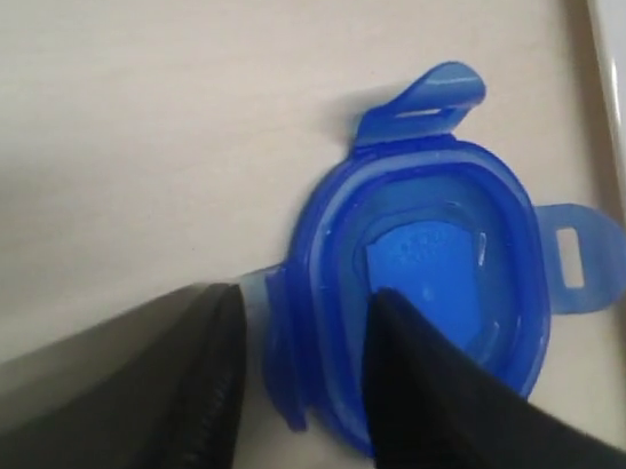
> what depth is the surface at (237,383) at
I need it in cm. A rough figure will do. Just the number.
12
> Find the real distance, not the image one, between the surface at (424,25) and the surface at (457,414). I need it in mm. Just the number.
120
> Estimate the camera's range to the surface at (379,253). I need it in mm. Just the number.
148
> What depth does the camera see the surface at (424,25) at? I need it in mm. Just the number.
158
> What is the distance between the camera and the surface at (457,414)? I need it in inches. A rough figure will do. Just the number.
3
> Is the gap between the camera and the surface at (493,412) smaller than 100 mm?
yes
